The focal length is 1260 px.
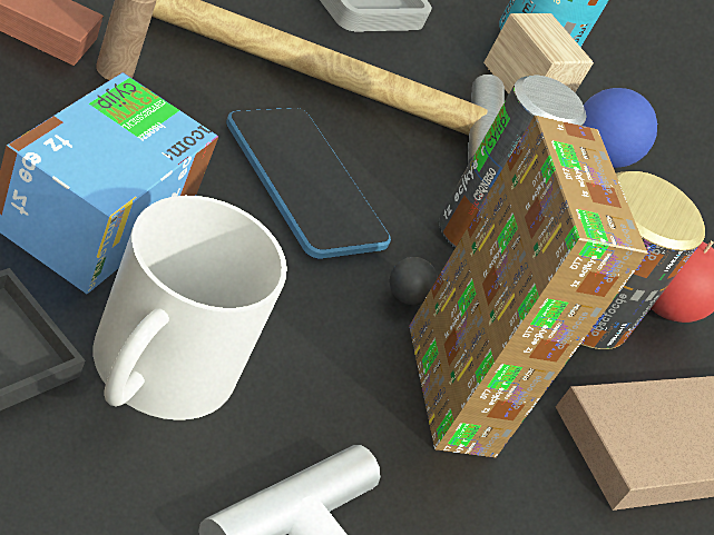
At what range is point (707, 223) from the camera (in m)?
1.068

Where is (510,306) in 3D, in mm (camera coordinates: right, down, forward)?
(86, 22, 711)

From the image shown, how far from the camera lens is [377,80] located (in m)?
0.996

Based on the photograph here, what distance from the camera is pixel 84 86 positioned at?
893 mm

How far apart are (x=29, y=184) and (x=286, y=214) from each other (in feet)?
0.648

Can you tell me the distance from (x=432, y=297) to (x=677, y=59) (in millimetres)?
565

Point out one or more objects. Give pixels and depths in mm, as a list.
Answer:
- box (686, 437): 831 mm
- ball (412, 280): 835 mm
- hammer (339, 67): 990 mm
- block (48, 22): 890 mm

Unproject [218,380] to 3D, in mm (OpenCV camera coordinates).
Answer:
(-77, 63, 703)

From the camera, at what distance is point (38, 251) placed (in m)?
0.757

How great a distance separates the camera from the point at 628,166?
108.5cm

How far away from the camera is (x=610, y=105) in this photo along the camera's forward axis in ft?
3.374

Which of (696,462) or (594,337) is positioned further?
(594,337)

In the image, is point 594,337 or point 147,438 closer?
point 147,438

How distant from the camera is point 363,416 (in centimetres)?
77.1

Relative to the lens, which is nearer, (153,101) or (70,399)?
(70,399)

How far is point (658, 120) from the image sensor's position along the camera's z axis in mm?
1159

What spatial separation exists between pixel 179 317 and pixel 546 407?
0.948ft
